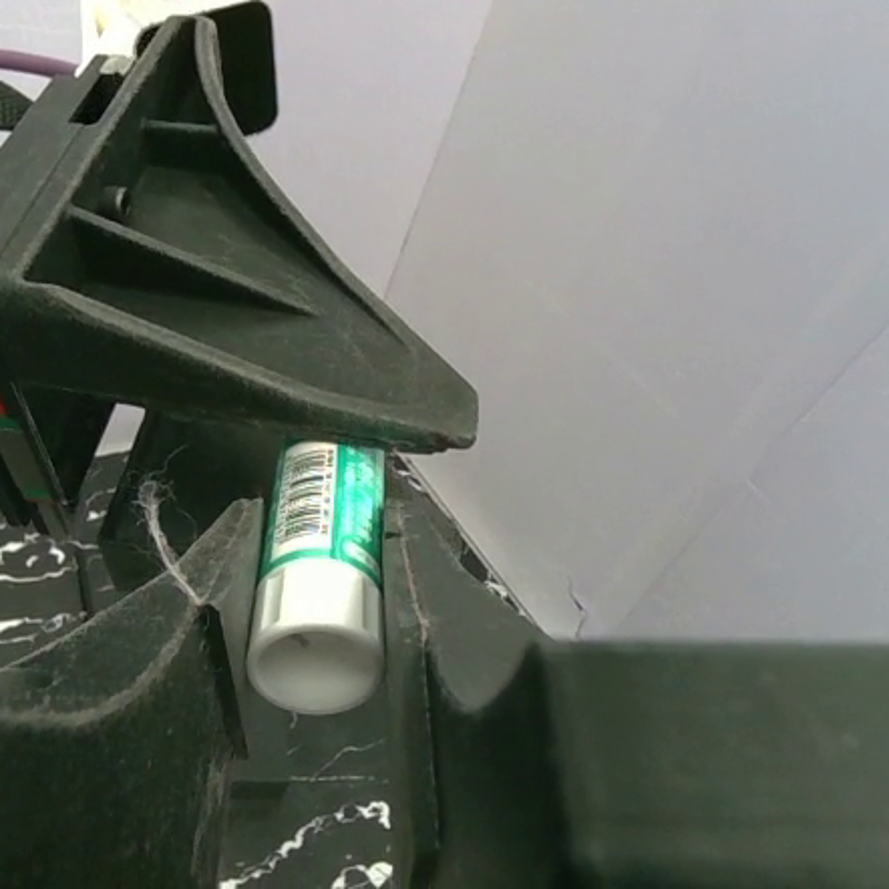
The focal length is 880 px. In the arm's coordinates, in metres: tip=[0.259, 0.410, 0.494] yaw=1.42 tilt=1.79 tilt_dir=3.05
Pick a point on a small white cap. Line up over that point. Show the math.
Small white cap: at (314, 642)
Going straight down, the gripper lands at: (321, 518)
Offset right in the image ≈ -0.001 m
Offset up in the image ≈ -0.032 m
Image right, in the arm's axes = (cos(yaw), sin(yaw)) = (cos(1.42), sin(1.42)) = (0.150, 0.989)
Image up, in the arm's axes = (-sin(yaw), cos(yaw)) = (-0.989, 0.150)
Move = offset right × image right + offset up × image up = -0.001 × (0.150, 0.989) + (-0.032) × (-0.989, 0.150) = (0.031, -0.006) m
Goal = tip + move = (0.259, 0.410) + (0.031, -0.006) = (0.290, 0.404) m
Distance to move = √(0.031² + (-0.006)²) = 0.032 m
Lined up to begin with (within 0.02 m)? 0.032 ≥ 0.02, so no
